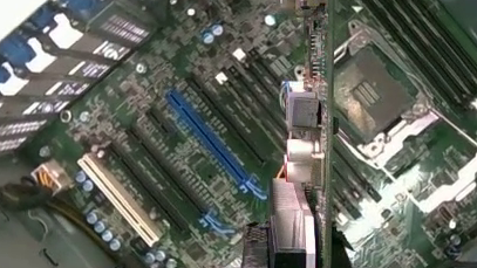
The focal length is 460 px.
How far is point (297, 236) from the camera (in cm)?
12.4
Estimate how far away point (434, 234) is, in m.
0.362
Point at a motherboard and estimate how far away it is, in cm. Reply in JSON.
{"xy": [170, 152], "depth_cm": 36.1}
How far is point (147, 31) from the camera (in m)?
0.338
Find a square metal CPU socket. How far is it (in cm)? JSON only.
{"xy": [373, 100], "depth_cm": 36.0}
